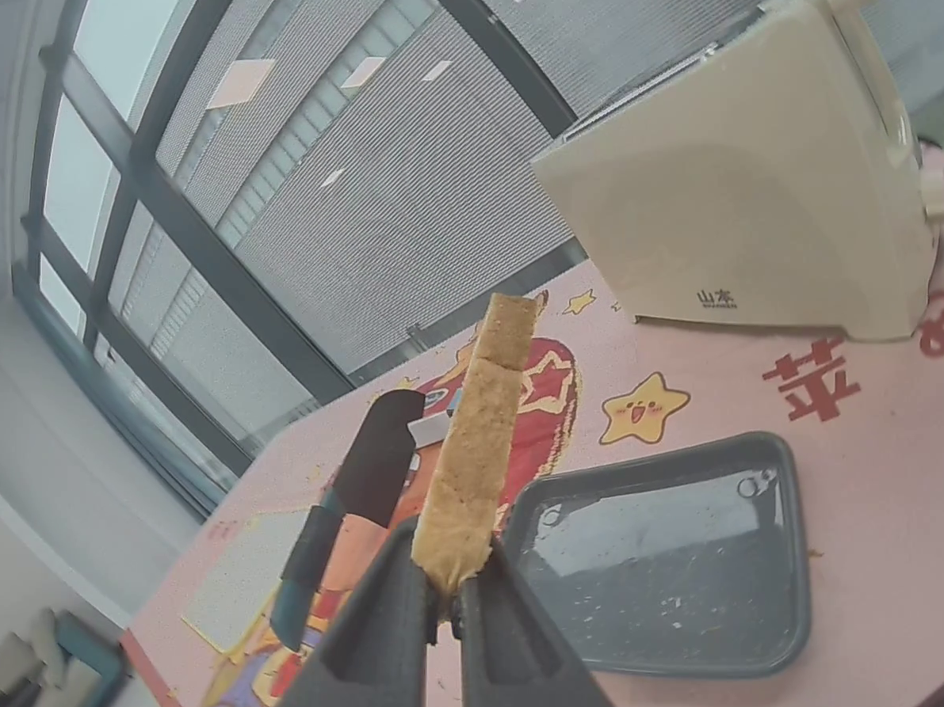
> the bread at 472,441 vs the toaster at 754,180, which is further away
I think the toaster.
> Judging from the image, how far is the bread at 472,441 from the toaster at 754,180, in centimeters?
18.5 cm or so.
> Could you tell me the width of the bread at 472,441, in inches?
I'd put it at 0.5 in.
